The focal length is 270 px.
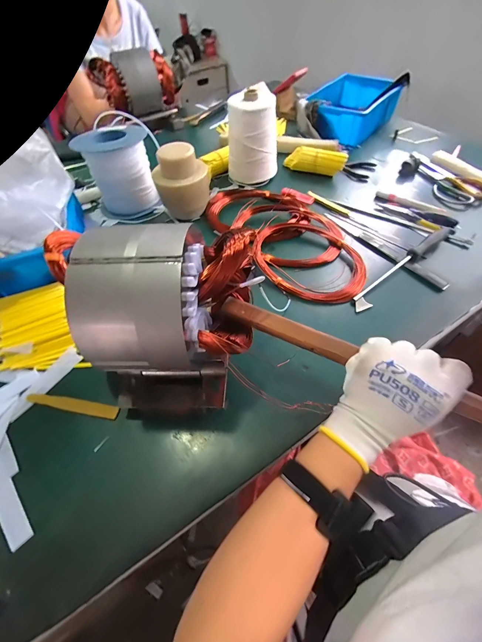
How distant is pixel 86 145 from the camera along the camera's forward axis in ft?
1.79

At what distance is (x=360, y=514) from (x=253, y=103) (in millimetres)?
722

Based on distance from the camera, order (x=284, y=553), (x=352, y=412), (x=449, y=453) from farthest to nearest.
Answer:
(x=449, y=453) → (x=352, y=412) → (x=284, y=553)

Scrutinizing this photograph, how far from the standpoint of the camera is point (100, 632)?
989mm

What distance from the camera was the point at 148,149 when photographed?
61.0 cm

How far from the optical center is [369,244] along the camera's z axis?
1.704 feet

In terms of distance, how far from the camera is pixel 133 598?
1.13 meters

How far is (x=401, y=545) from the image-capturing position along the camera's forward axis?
0.27 metres

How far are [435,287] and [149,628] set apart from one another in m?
1.59

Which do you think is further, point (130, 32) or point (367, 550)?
point (130, 32)

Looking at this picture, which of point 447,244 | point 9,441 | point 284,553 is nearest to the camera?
point 284,553

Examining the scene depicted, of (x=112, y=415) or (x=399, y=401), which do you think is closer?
(x=399, y=401)

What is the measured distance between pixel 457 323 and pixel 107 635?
150.7cm

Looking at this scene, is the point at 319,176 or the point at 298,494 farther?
the point at 319,176

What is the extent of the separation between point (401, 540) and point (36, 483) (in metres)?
0.40

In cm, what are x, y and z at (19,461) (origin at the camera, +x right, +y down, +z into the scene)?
(-26.4, 16.7, 32.5)

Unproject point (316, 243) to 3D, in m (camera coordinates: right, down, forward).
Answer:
(0.151, -0.156, 0.548)

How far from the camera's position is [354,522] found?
303 millimetres

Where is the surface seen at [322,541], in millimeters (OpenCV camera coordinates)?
(67, 182, 225)

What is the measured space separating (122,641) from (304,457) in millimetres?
1382

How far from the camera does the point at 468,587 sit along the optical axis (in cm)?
17.0

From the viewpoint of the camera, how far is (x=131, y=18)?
1.01 m

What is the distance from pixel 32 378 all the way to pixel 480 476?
135.5 cm
